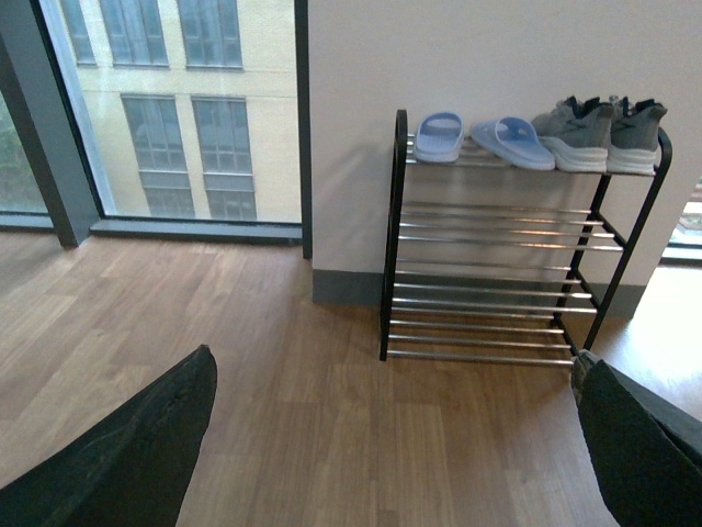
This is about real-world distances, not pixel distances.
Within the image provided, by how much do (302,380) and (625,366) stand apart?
0.756 m

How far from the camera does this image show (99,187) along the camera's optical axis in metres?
1.622

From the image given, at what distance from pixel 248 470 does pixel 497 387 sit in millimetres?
542

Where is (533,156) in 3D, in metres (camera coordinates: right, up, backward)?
(0.339, 0.208, -0.805)

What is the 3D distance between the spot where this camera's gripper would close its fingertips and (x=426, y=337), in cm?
102.7

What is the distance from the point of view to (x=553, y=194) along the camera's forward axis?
42.70 inches

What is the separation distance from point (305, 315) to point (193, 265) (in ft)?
1.526

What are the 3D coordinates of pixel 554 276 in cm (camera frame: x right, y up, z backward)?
(56.5, -1.9, -120.7)

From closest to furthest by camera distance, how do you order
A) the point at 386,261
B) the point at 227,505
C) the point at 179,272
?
the point at 227,505 → the point at 386,261 → the point at 179,272

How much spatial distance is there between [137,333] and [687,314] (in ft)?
4.803

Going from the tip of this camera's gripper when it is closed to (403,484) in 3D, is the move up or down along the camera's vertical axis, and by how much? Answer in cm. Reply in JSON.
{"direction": "down", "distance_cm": 36.0}

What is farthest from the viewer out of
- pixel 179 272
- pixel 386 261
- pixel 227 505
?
pixel 179 272

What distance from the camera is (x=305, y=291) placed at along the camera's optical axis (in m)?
1.272

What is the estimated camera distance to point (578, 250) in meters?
1.152

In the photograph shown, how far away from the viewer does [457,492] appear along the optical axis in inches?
29.97

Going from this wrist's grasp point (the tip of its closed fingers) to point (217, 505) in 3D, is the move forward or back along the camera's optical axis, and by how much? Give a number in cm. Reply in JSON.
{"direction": "forward", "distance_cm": 63.0}

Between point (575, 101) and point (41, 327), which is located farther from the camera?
point (41, 327)

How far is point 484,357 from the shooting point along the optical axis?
1.018 meters

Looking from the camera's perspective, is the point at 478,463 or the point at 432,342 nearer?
the point at 478,463

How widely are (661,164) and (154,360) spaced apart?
45.08 inches

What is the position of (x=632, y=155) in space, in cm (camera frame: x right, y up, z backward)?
(50.4, 20.3, -77.5)

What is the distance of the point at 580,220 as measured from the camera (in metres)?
1.118

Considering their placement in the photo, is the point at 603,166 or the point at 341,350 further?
the point at 341,350

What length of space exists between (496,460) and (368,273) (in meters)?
0.563

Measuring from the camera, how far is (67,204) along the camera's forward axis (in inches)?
60.46

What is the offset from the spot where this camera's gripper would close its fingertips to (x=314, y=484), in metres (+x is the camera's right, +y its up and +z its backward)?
(-0.073, -0.358, -0.666)

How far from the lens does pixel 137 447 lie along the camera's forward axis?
70mm
